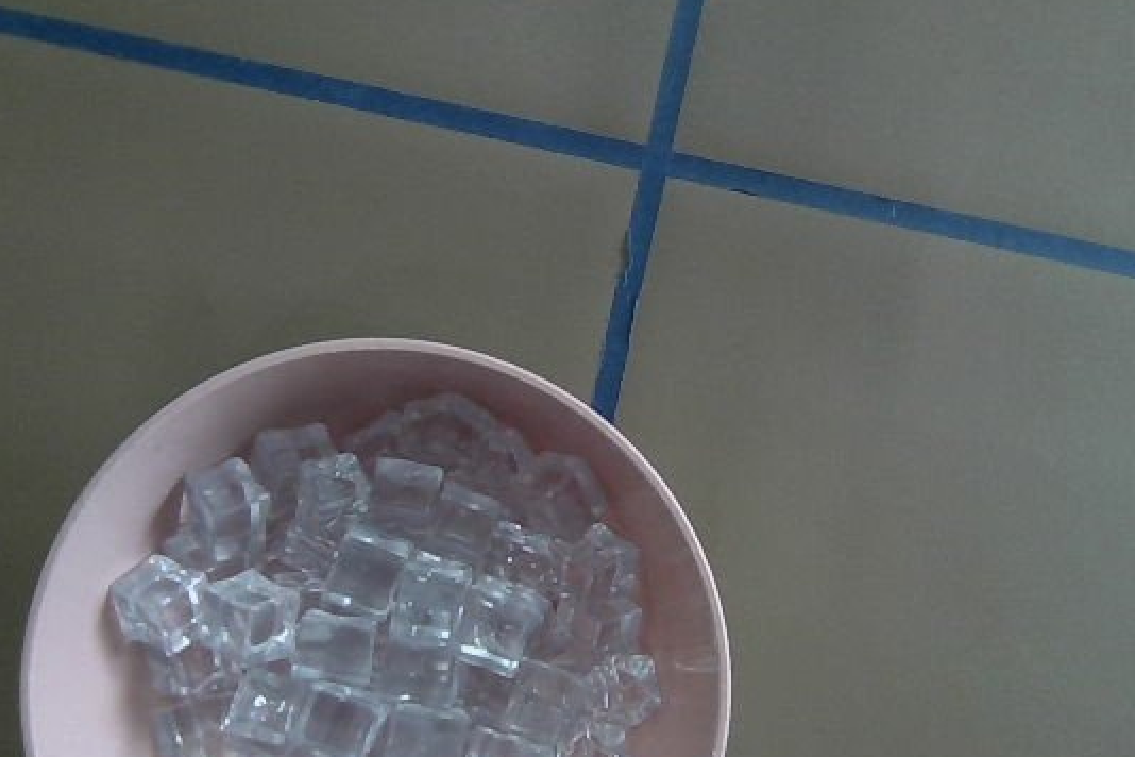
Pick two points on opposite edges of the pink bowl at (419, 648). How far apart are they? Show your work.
Real span: about 20.2 cm
Opposite edges: (24, 648), (727, 648)
Apparent span = 727 - 24 = 703 px
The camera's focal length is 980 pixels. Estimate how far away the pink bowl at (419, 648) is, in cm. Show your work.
Depth = focal length * real span / apparent span = 980 * 20.2 / 703 = 28.2 cm
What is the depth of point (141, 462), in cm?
28.9
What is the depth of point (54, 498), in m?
0.37
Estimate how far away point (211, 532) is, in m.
0.32
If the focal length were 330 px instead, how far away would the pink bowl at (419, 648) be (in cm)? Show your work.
Depth = focal length * real span / apparent span = 330 * 20.2 / 703 = 9.5 cm
